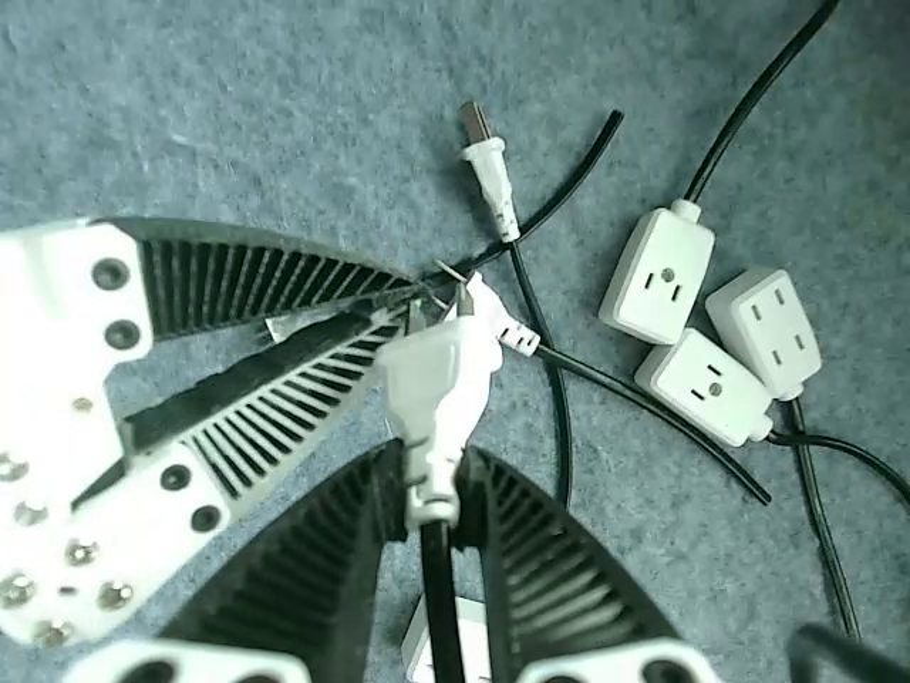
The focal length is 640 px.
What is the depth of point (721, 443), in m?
0.279
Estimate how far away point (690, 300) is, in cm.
25.1
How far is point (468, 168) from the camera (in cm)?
25.3
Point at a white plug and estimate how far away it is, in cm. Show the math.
Position in the image: (649, 299)
Edges: (634, 336), (688, 203)
Apparent size = √((688 − 634)² + (336 − 203)²) = 144 px
True size ≈ 5.7 cm
Depth = focal length × true size / apparent size = 640 × 5.7 / 144 = 25.3 cm
